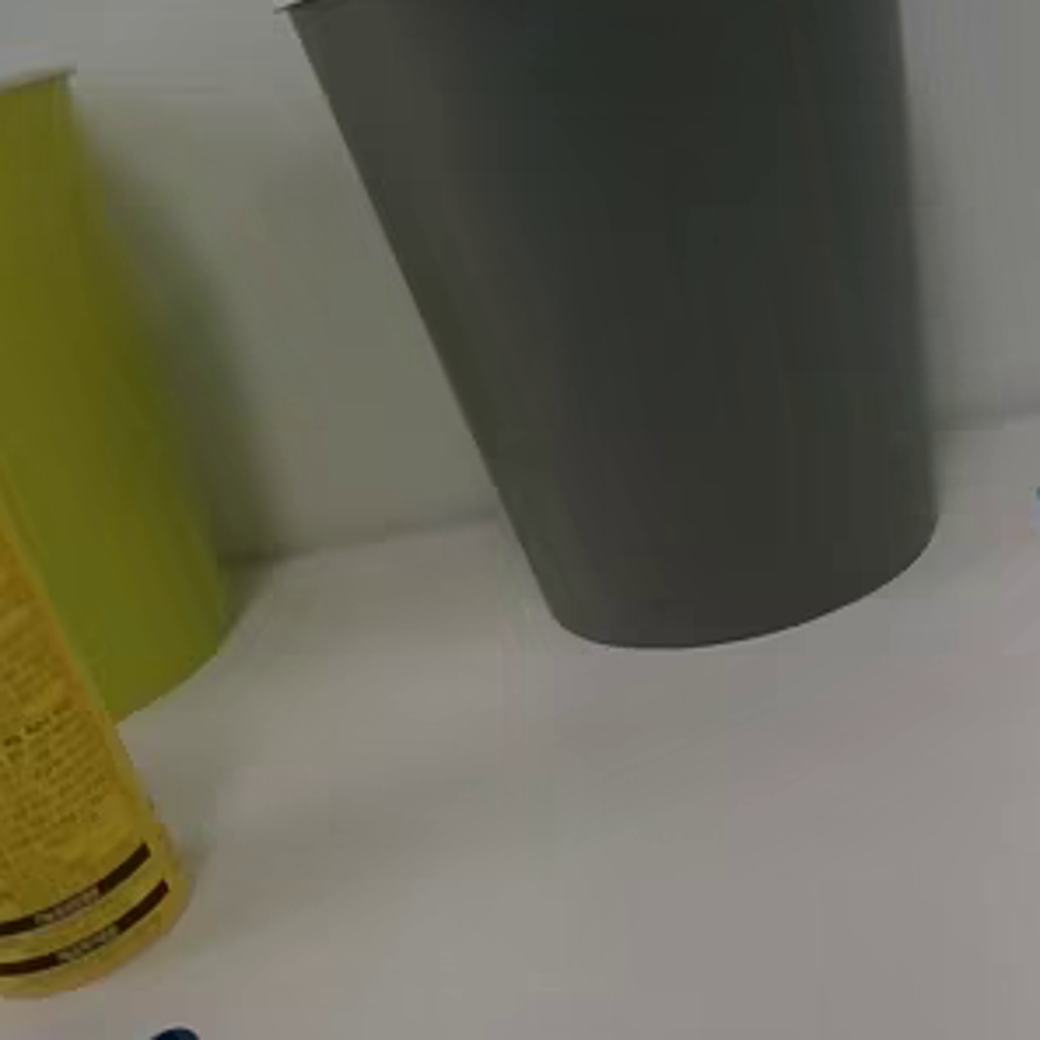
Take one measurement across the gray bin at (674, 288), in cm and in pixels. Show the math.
Actual size ≈ 17.1 cm
Edges: (435, 348), (912, 174)
Apparent size = √((912 - 435)² + (348 - 174)²) = 508 px
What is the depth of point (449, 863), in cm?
39.7
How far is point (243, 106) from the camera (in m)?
0.57
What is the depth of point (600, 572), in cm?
48.4
